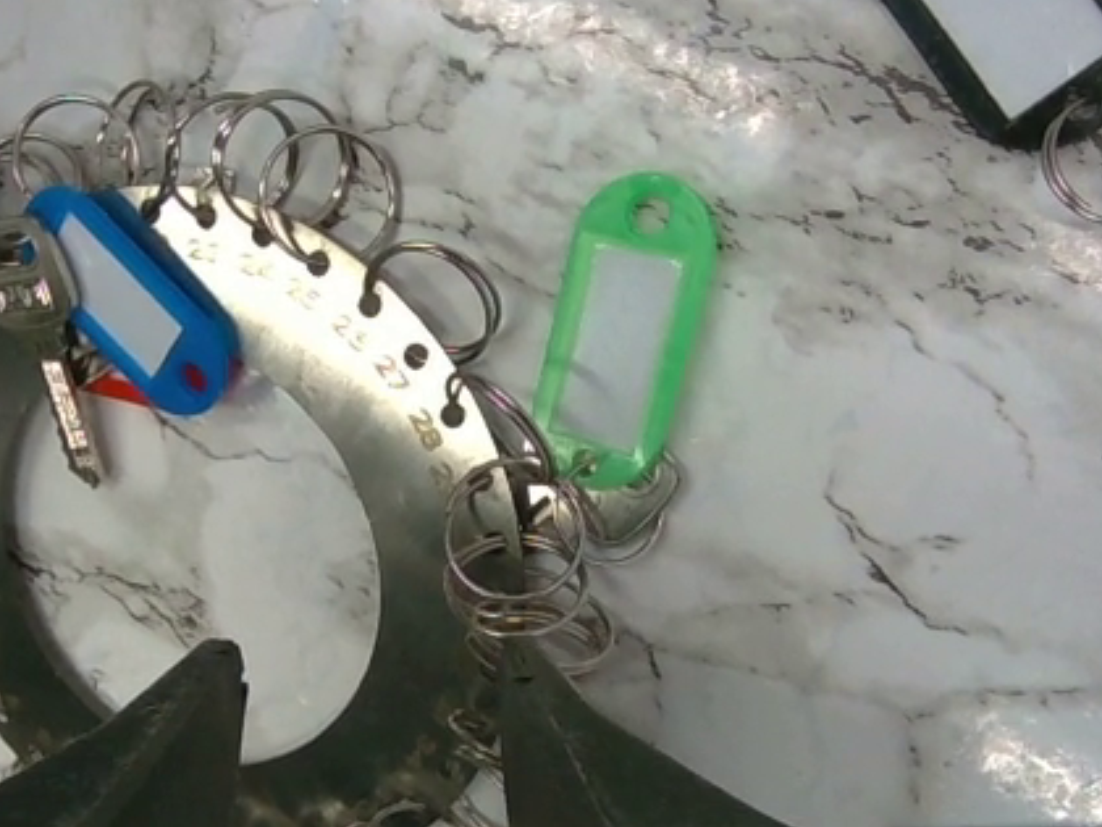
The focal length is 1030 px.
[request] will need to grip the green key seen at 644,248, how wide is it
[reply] 0.022 meters
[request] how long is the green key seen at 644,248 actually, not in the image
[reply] 0.049 meters
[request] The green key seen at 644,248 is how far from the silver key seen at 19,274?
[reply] 0.112 meters
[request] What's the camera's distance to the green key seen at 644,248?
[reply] 0.156 meters
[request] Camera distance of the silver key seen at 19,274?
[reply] 0.189 meters
